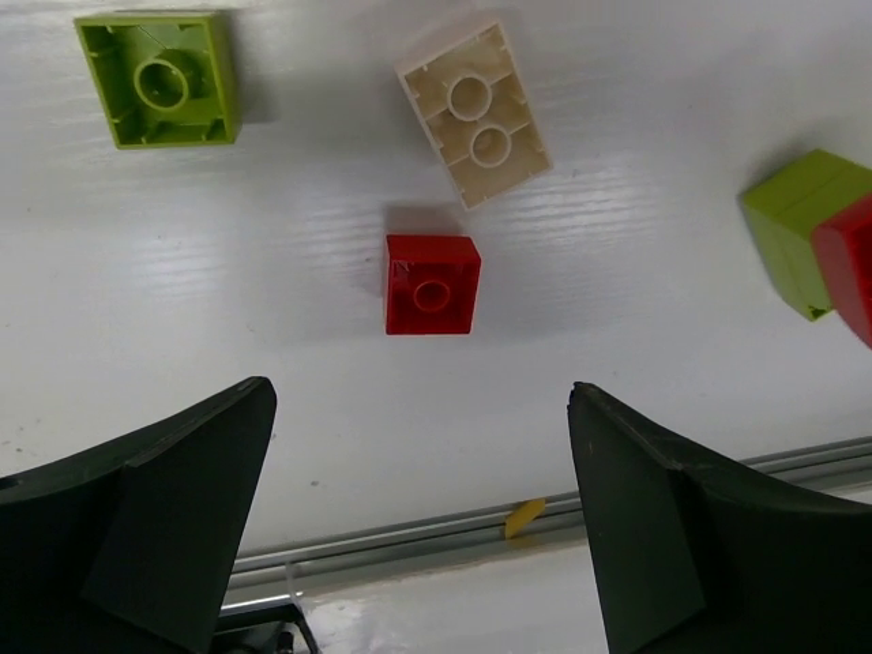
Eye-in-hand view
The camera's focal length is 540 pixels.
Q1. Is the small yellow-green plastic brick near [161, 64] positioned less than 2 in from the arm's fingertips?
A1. nope

